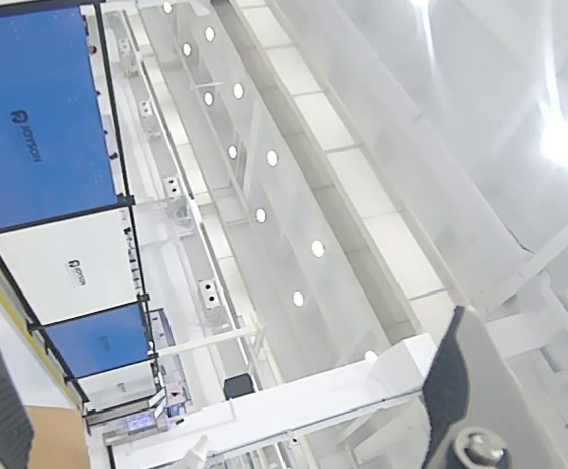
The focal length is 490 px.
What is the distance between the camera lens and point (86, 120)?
8.968ft

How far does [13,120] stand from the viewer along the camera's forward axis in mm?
2546

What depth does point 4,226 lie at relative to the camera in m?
3.096

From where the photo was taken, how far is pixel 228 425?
5.873 metres

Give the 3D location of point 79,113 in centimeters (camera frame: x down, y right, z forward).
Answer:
(-70.0, -115.9, 268.7)

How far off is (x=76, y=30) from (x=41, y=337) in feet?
9.983

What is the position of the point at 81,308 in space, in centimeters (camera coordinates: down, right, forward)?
(65.3, -181.5, 412.4)

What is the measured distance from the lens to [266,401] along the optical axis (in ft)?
19.895

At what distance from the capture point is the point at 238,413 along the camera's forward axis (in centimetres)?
596.1

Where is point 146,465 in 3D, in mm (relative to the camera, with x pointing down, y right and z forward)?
(2954, -1718, 5727)

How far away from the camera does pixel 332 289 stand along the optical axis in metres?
7.919

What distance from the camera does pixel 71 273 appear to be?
12.167 feet

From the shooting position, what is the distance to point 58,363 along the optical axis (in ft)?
15.464

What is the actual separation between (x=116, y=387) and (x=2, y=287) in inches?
106.40
